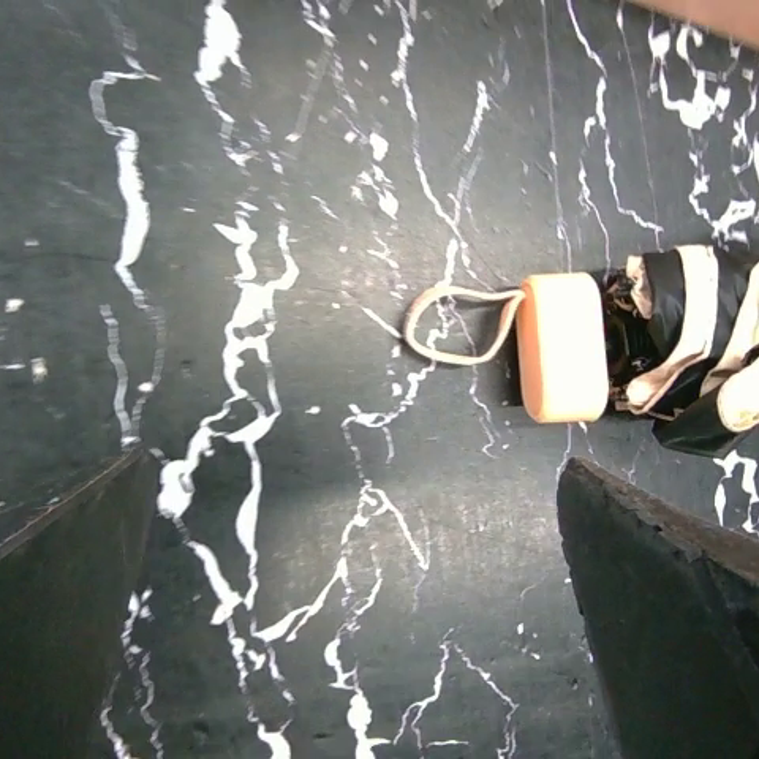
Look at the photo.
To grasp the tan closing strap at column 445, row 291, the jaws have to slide right.
